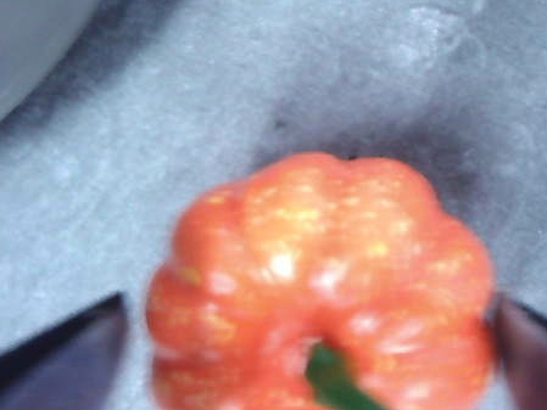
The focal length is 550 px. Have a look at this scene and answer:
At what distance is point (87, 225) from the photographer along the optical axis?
0.579 feet

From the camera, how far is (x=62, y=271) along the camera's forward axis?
0.586 ft

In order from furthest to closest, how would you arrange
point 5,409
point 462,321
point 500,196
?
point 500,196 → point 462,321 → point 5,409

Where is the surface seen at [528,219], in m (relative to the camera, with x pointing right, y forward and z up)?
(0.074, 0.156, -0.004)

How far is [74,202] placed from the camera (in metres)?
0.18

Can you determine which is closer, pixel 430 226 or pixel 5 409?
pixel 5 409

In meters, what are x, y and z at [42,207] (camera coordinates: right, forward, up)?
(-0.072, 0.179, -0.001)

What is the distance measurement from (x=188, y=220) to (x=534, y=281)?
0.336 feet

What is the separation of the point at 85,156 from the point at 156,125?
0.96 inches

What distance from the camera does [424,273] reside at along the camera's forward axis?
109mm

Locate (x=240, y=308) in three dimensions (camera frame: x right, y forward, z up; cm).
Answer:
(-0.7, 11.3, -2.1)

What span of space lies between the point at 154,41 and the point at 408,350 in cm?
11.8

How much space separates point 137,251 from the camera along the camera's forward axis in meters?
0.17

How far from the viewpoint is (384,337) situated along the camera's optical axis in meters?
0.11

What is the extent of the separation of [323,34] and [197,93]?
0.04 m

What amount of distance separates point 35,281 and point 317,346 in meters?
0.11

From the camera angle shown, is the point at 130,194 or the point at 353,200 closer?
the point at 353,200

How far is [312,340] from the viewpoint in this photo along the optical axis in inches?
4.38

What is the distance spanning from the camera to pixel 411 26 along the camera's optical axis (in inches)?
6.21

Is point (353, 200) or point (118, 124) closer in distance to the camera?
point (353, 200)

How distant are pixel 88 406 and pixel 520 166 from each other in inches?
5.01

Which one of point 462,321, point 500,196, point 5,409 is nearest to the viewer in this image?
point 5,409

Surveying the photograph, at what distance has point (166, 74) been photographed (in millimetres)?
170
